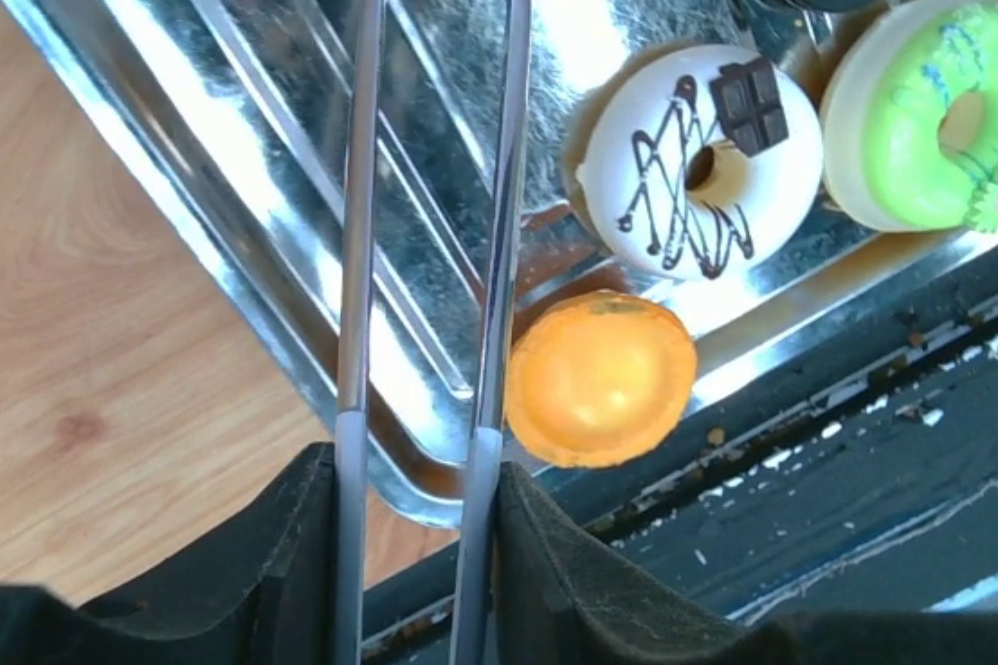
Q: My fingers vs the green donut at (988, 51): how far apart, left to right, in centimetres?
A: 15.2 cm right.
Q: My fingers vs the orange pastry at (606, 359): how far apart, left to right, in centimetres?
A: 5.6 cm right.
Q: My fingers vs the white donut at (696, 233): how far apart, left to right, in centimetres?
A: 7.8 cm right.
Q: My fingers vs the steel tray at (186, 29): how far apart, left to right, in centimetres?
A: 6.6 cm left.
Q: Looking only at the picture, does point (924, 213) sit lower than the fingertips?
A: No.
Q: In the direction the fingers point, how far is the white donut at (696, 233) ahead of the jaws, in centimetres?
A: 9.4 cm.
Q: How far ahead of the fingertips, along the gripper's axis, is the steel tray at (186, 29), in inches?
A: 4.9 in.
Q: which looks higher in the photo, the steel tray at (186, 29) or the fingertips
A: The steel tray at (186, 29).
